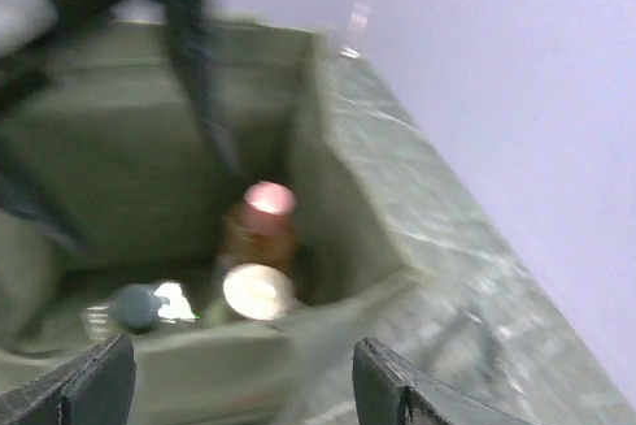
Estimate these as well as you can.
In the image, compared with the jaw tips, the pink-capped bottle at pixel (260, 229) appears higher.
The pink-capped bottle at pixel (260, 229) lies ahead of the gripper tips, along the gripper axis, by 21.0 cm.
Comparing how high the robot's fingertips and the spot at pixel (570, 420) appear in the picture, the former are higher.
